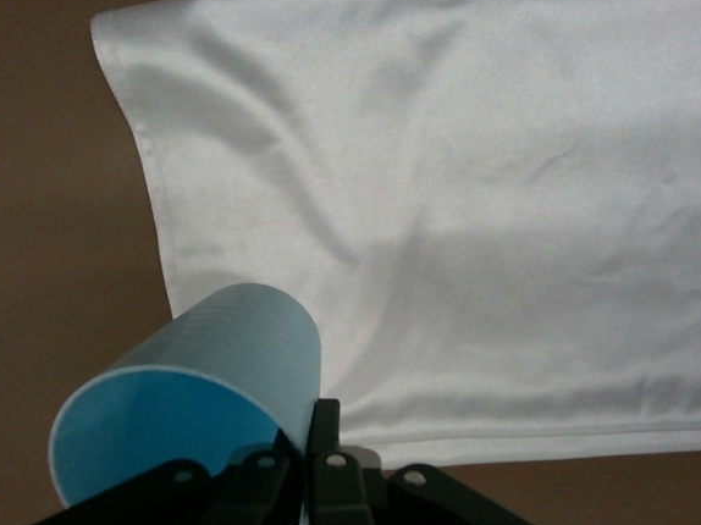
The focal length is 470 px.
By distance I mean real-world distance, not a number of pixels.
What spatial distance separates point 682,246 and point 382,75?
228 millimetres

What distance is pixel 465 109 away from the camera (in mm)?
307

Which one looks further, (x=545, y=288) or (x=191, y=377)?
(x=545, y=288)

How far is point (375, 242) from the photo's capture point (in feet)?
1.087

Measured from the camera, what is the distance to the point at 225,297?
0.169m

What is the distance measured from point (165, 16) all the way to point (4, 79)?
13.6cm

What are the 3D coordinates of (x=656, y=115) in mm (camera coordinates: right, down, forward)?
(193, -93, 299)

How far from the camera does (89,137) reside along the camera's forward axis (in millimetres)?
333

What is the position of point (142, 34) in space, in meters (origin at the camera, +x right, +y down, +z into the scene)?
(-0.133, -0.145, 0.296)

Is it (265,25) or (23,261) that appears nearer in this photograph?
(265,25)

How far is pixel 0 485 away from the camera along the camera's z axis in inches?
16.08

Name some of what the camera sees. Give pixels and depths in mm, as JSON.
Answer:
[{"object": "blue cup", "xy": [193, 390], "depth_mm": 189}]

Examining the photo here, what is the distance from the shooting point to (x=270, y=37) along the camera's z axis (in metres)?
0.300

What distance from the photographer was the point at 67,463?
0.133m

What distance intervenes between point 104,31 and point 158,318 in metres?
0.201

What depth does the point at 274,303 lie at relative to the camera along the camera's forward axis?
17.2cm

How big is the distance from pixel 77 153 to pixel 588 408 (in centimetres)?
41.2

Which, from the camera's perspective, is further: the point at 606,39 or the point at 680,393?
the point at 680,393
